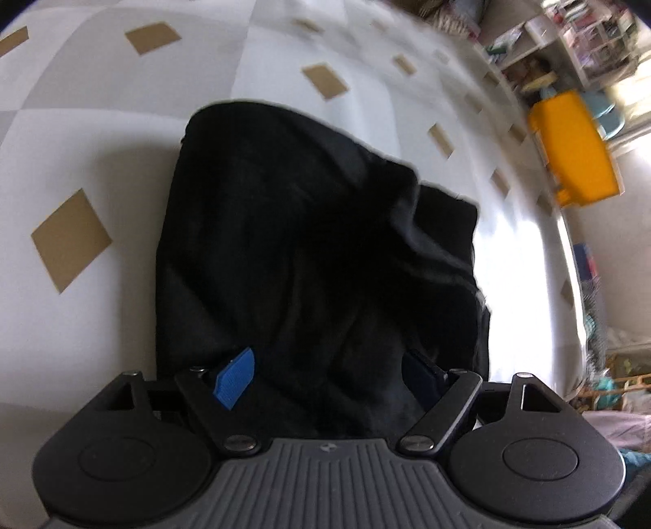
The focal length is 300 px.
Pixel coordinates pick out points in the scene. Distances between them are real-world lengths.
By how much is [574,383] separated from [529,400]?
53.3cm

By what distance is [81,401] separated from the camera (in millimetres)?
108

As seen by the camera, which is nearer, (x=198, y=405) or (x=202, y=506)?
(x=202, y=506)

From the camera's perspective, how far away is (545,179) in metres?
0.514

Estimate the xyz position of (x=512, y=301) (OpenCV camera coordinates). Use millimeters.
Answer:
(254, 25, 362)

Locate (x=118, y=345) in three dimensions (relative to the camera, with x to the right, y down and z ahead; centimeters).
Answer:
(-10.8, 3.2, 12.8)

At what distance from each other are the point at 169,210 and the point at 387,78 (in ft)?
1.194

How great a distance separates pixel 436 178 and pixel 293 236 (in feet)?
0.745

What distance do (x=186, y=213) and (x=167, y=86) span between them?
12.3 cm

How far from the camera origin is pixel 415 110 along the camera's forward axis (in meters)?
0.329

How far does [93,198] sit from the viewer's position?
132 mm

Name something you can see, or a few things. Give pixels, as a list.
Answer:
- checked tabletop (81, 134)

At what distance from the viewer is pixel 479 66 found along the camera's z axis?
584 millimetres

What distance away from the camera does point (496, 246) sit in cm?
36.8

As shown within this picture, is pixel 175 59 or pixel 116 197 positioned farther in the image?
pixel 175 59

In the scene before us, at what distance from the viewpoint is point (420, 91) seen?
0.384 m

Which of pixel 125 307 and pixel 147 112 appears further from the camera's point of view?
pixel 147 112

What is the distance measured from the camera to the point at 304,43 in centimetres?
26.1
